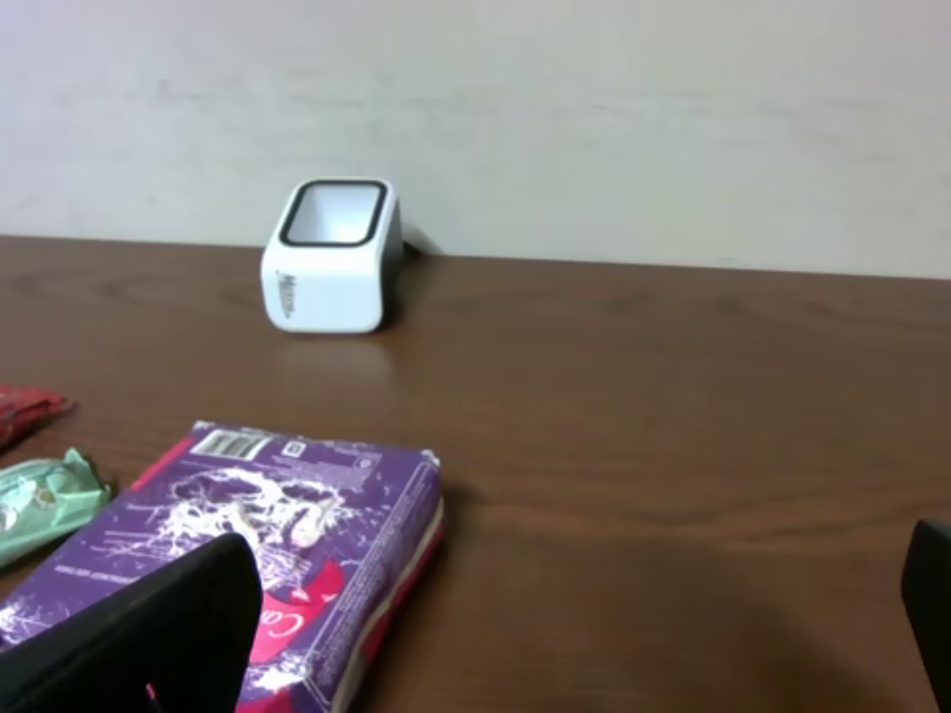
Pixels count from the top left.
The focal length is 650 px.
1. Straight-line check: does the teal packet lie within 20 cm of the fingertips?
no
2. In the picture, is the teal packet further left or further right than the purple box near (329,504)?
left
